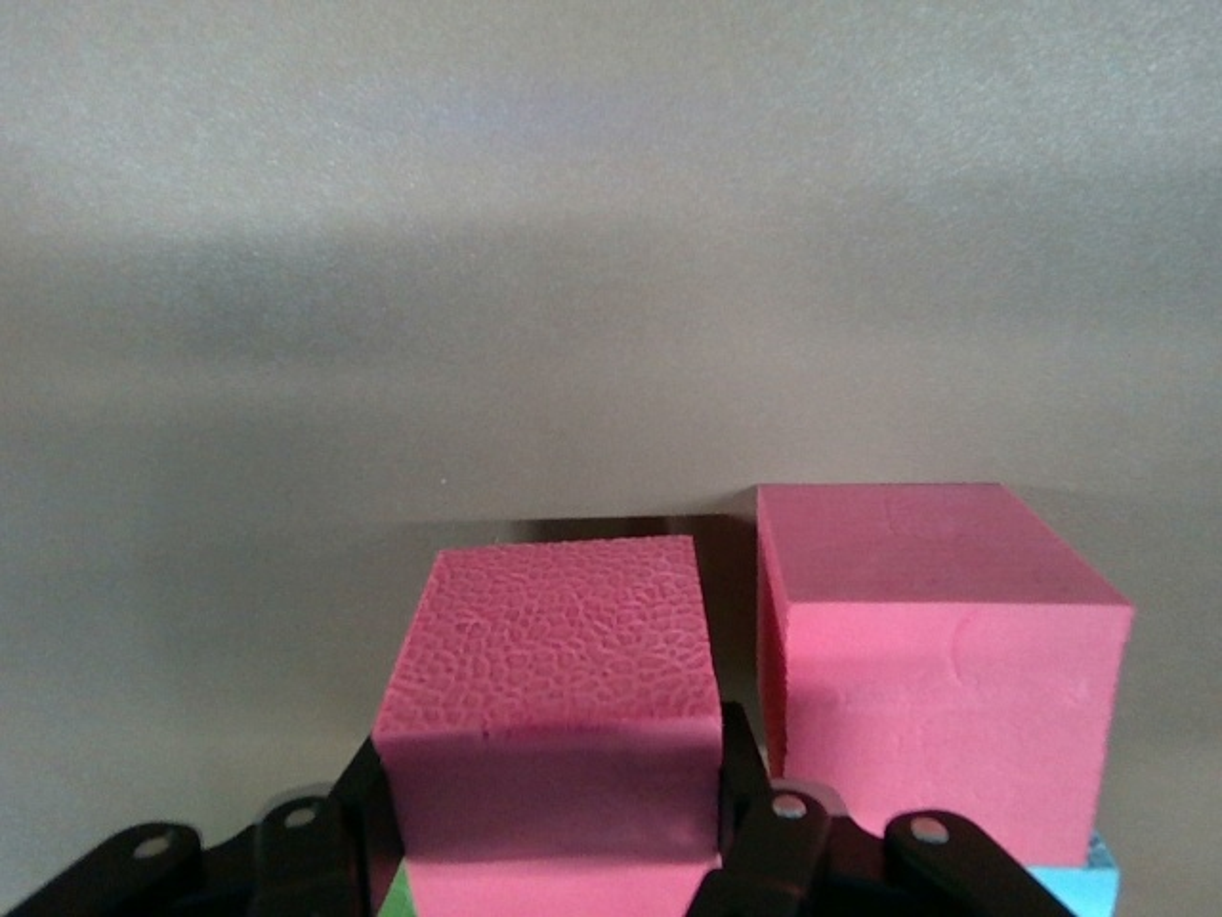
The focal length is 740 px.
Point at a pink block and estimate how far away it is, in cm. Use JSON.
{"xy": [548, 725], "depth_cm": 12.5}
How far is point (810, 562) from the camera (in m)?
0.151
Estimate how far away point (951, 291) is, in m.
0.168
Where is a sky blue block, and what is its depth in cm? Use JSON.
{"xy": [1089, 889], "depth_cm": 14.8}
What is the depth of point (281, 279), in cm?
18.5
